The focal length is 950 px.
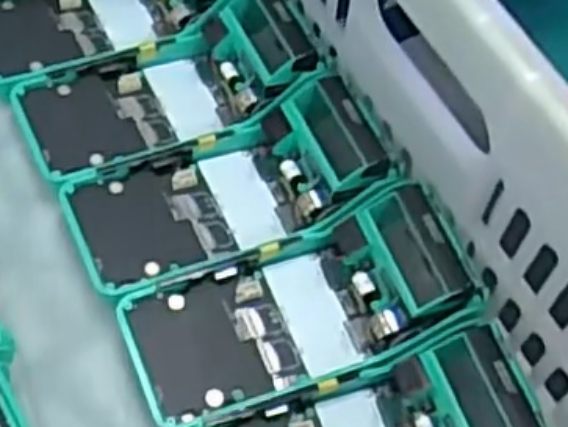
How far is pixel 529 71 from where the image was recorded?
1.262 feet

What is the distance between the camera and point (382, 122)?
510 mm

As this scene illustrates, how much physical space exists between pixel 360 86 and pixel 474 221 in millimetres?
104

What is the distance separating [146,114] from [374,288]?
0.17m

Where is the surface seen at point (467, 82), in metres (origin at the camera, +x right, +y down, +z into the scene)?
(0.080, -0.057, 0.416)

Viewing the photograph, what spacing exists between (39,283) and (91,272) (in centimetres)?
3.9

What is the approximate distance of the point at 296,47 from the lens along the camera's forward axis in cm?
54.0

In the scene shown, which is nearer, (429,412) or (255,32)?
(429,412)

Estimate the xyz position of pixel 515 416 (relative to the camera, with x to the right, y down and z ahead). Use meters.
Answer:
(0.104, 0.091, 0.433)

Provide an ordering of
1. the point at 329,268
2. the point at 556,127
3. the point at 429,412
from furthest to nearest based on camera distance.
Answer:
the point at 329,268
the point at 429,412
the point at 556,127

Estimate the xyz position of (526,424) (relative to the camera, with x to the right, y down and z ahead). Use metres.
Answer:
(0.108, 0.094, 0.432)

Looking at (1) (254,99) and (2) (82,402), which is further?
(1) (254,99)

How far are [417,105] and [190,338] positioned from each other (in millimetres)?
161

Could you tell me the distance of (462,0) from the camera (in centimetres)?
40.3

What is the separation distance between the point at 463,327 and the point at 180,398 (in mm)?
139

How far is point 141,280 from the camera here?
0.48 metres

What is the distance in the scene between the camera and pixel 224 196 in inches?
20.57

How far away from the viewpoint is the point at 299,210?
0.51 metres

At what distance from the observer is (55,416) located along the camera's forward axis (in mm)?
464

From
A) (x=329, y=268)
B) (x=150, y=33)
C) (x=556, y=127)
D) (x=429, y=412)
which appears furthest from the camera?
(x=150, y=33)

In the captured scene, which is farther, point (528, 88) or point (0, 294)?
point (0, 294)

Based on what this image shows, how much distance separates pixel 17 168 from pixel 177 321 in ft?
0.45

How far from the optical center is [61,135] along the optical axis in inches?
20.48
